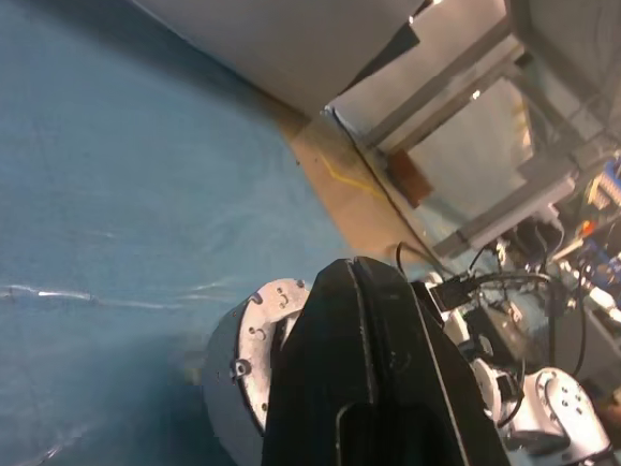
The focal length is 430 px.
(1) Looking at this photo, what's the depth of the surface at 183,148, in inches?
Solution: I'd say 15.3 inches.
(2) Say the depth of the surface at 389,35. Give it in inches.
Solution: 29.1 inches or so.
(3) From where this photo was taken, how far away is the surface at 80,119, in inches?
Solution: The depth is 11.8 inches.
(4) From where the camera sits, does the surface at 542,195 lie nearer than the surface at 467,77?
Solution: yes
(5) What's nearer the camera in this picture, the surface at 6,39 or the surface at 422,310?
Solution: the surface at 422,310
(6) Next, the distance between the surface at 80,119 and the surface at 183,148. Give it in inches.
Solution: Close to 4.0 inches.
(7) What's the length of the vector from the surface at 6,39 to the surface at 422,310, in inches?
Solution: Somewhere around 14.0 inches.
